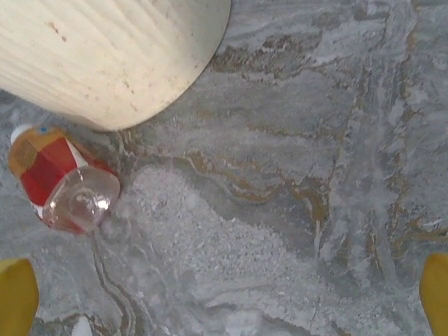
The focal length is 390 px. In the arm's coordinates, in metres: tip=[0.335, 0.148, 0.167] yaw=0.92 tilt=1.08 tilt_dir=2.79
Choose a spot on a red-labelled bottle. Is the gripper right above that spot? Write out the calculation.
Red-labelled bottle: at (71, 188)
Where the gripper would land: (371, 325)
Gap right in the image ≈ -0.182 m
Gap up in the image ≈ 0.097 m
Image right, in the arm's axes = (cos(yaw), sin(yaw)) = (cos(0.92), sin(0.92)) = (0.606, 0.796)
Image up, in the arm's axes = (-sin(yaw), cos(yaw)) = (-0.796, 0.606)
Move = gap right × image right + gap up × image up = -0.182 × (0.606, 0.796) + 0.097 × (-0.796, 0.606) = (-0.188, -0.086) m
Goal = tip + move = (0.335, 0.148) + (-0.188, -0.086) = (0.147, 0.062) m
Length of the move = √((-0.188)² + (-0.086)²) = 0.207 m
Lined up (within 0.02 m)? 0.207 ≥ 0.02, so no
